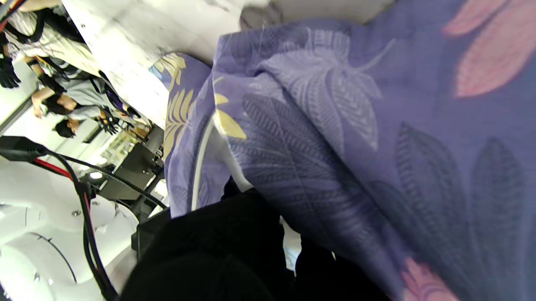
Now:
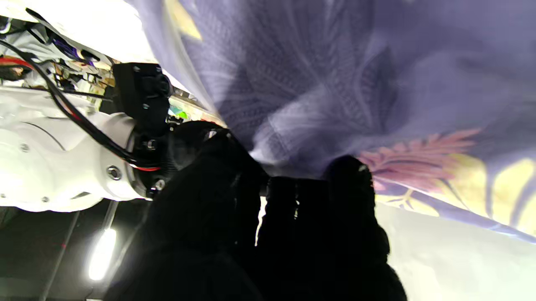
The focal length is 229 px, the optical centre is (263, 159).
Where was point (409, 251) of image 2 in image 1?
out of view
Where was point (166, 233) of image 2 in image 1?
on the gripper
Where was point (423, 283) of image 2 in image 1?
out of view
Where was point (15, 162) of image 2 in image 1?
[44, 223]
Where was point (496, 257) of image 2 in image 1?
out of view
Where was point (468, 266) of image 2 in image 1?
out of view
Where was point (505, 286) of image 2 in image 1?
out of view
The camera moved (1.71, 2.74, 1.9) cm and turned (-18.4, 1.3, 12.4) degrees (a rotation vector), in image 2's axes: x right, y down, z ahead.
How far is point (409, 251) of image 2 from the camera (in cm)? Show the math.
In image 1: out of view, so can't triangulate
Depth by eye: about 46.4 cm
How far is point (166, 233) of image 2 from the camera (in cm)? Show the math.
In image 1: it moves with the camera, so can't triangulate
Depth by eye: about 6.3 cm
